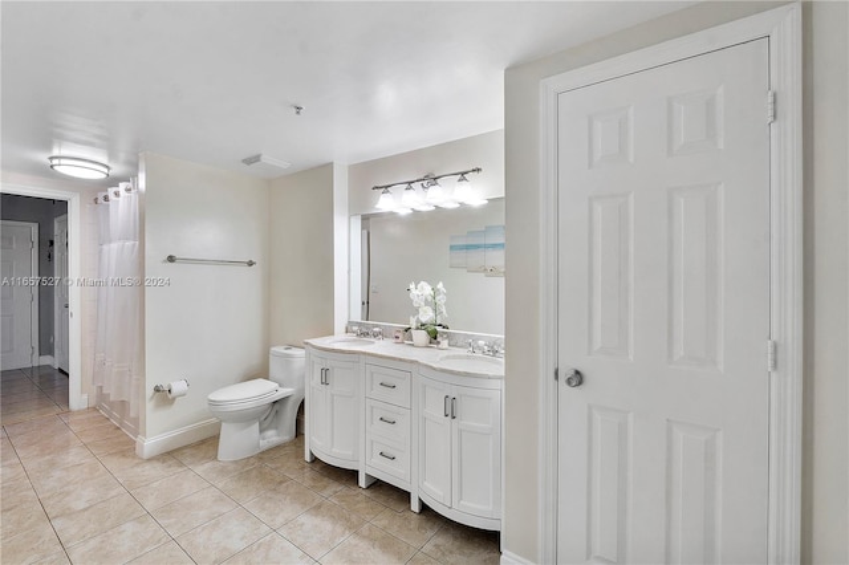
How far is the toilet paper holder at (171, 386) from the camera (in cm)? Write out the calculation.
Endpoints: (154, 392), (189, 384)
Real span ≈ 27.4 cm
Span in the image = √((189 − 154)² + (392 − 384)²) = 36 px
Focal length ≈ 390 px
Depth = focal length × real span / span in the image = 390 × 27.4 / 36 = 296.8 cm
